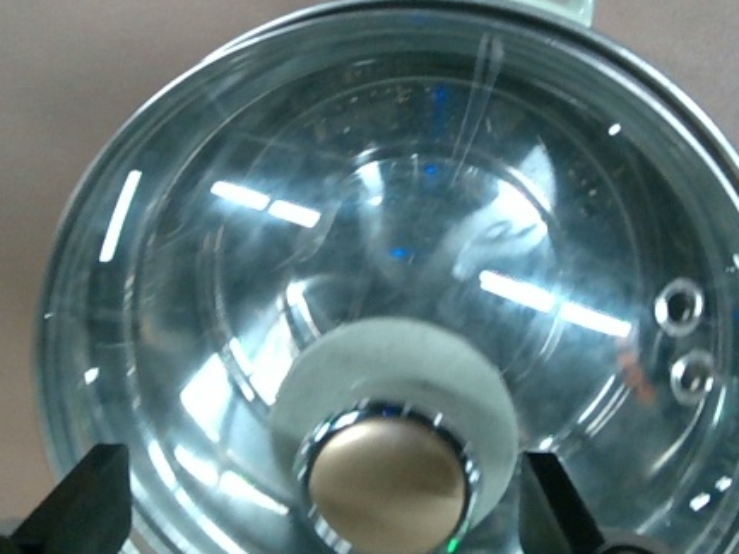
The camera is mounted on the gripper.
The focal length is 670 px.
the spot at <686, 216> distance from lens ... 21.0 centimetres
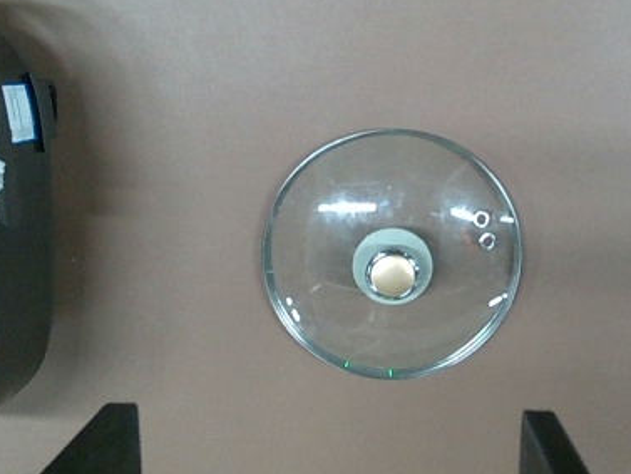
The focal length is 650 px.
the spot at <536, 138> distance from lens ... 56.8 centimetres
